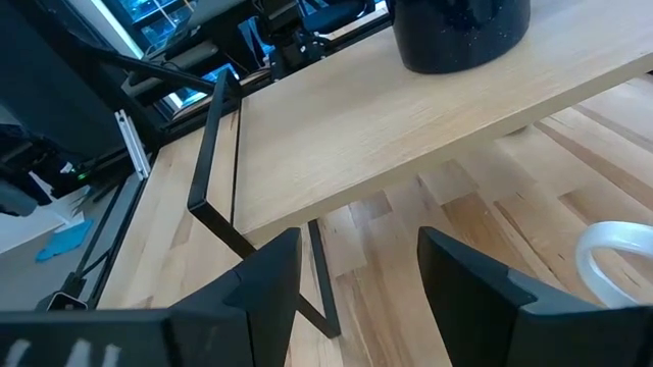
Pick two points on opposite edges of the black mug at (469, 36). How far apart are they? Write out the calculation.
Physical size ≈ 8.2 cm
Opposite edges: (395, 36), (521, 36)
Size in the image = 521 − 395 = 126 px
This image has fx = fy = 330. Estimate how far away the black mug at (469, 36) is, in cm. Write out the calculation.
Distance = focal length × physical size ÷ size in the image = 330 × 8.2 ÷ 126 = 21.5 cm
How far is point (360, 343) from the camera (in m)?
0.273
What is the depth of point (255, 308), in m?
0.061
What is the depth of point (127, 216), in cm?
57.6
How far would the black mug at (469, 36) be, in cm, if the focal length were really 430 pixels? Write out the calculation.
Distance = focal length × physical size ÷ size in the image = 430 × 8.2 ÷ 126 = 28.0 cm
